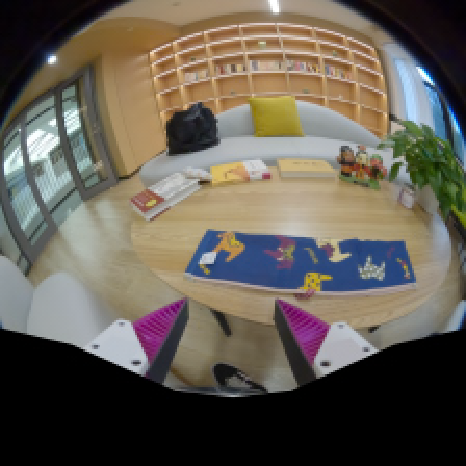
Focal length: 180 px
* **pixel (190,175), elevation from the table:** 5.0 cm
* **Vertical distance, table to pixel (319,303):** 0.0 cm
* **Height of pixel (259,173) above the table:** 2.1 cm
